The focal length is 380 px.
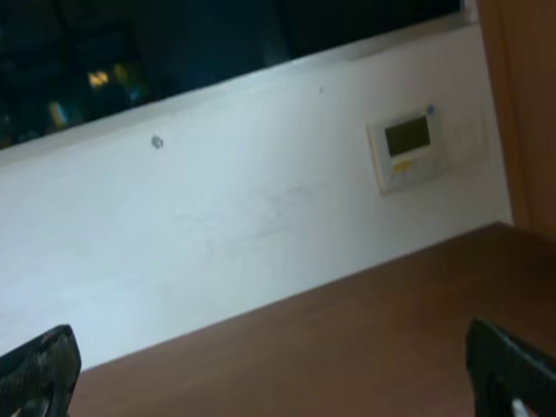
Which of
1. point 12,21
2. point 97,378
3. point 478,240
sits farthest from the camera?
point 478,240

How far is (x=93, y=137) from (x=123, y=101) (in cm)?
7.3

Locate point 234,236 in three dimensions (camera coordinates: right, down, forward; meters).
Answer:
(-0.075, 0.048, 0.641)

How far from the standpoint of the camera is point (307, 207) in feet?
2.157

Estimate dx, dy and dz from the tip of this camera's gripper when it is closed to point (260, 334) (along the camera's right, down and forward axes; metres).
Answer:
(-0.024, 0.168, 0.511)

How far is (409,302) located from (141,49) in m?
0.565

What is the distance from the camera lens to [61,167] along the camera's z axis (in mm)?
554

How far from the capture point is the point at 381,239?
70.4 cm

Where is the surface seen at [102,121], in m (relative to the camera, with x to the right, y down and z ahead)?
(-0.268, -0.133, 0.558)

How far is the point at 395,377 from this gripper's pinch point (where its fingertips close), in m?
0.421

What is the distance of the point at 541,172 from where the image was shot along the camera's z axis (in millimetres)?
667

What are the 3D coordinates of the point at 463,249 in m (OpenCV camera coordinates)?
(0.334, 0.074, 0.693)

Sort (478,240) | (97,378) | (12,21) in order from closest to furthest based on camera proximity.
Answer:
(12,21)
(97,378)
(478,240)

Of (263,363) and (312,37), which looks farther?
(312,37)

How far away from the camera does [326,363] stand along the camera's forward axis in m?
0.506

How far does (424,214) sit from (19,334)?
738 mm

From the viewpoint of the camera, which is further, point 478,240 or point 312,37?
point 478,240

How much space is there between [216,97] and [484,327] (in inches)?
21.65

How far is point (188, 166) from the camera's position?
59.5 cm

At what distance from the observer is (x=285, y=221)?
2.147ft

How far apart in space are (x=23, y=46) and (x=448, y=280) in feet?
2.428

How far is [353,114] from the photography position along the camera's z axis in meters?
0.635

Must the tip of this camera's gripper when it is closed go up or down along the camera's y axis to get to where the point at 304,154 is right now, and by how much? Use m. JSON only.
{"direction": "up", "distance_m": 0.125}

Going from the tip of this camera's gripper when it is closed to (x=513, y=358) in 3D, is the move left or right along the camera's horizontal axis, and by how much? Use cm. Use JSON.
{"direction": "right", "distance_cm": 5.3}

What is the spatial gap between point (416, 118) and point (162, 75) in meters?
0.424

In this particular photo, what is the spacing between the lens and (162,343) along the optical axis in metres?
0.654
